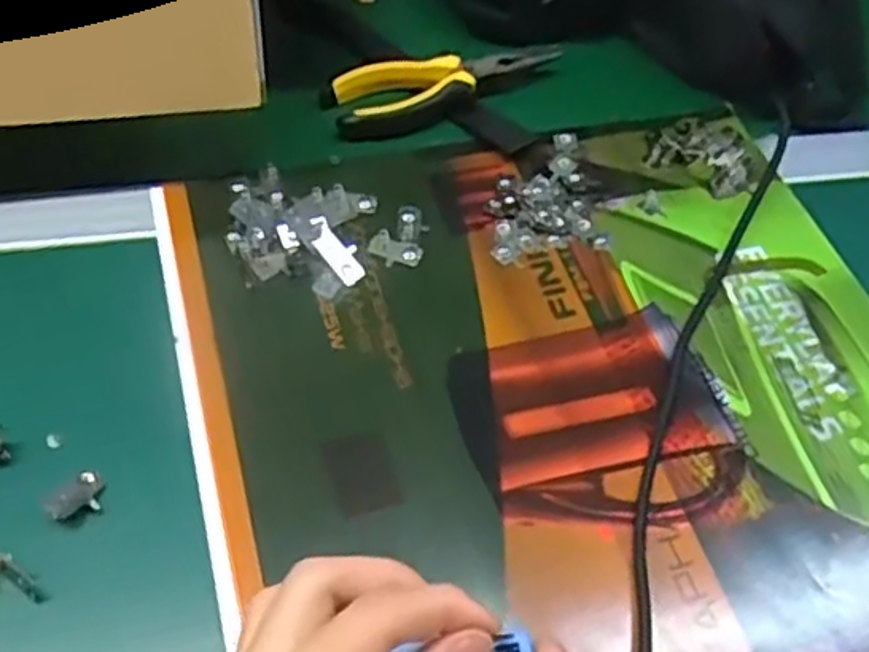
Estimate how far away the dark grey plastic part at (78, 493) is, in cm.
39.0
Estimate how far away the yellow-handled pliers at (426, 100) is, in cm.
56.0
